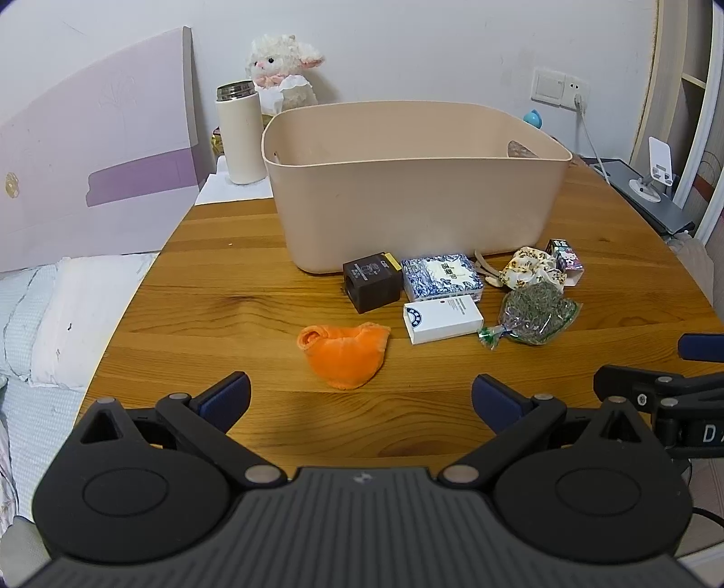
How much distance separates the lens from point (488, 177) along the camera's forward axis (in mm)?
252

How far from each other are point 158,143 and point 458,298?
72.7cm

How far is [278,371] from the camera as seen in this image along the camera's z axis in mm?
246

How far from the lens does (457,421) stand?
0.213 m

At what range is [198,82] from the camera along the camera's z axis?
0.604m

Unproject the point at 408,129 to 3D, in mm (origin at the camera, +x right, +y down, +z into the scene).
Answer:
(60, -218, 407)

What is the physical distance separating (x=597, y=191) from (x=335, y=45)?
0.601 metres

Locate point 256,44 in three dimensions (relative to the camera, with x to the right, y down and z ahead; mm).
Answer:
(-205, -480, 492)

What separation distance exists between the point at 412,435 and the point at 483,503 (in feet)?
0.552

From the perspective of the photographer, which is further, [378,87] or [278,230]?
[378,87]

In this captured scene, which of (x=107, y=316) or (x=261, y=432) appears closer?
(x=261, y=432)

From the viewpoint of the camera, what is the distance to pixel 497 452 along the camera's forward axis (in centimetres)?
6.7

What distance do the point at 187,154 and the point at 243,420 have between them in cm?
65.4

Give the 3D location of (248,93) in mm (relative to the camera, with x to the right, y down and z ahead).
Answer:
(-161, -281, 393)

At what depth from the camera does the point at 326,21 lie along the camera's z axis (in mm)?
536

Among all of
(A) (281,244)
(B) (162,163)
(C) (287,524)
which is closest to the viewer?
(C) (287,524)

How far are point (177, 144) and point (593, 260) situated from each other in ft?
2.632

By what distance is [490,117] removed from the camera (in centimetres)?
39.0

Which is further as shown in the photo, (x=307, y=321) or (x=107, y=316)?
(x=107, y=316)

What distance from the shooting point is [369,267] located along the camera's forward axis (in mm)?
280

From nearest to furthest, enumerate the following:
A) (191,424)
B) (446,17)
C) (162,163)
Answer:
(191,424) < (446,17) < (162,163)

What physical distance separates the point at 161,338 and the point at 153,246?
642 mm

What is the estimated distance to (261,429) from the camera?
211mm
